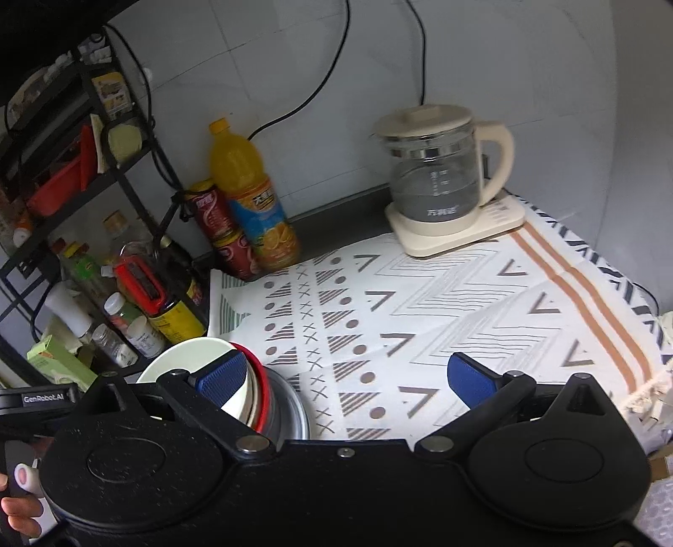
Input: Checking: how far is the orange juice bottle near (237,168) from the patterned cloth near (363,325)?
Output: 29.3 centimeters.
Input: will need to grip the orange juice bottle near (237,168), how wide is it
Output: 7.3 centimeters.
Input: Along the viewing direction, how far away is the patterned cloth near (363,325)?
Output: 41.8 centimeters.
